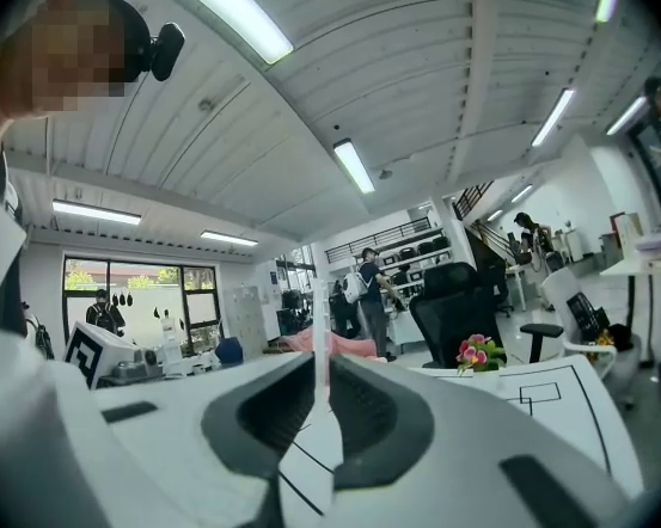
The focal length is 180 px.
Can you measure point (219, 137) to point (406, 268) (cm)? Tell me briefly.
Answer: Roughly 345 cm in a straight line.
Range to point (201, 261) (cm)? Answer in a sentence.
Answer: I'd say 380 cm.
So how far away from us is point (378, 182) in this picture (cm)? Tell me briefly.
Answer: About 300 cm from the camera.
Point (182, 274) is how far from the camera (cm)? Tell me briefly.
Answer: Looks like 346 cm.
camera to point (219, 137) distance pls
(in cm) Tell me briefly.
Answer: Close to 147 cm.
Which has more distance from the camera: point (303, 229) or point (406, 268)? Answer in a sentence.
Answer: That's point (303, 229).
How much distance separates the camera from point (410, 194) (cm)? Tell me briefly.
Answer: Roughly 356 cm.
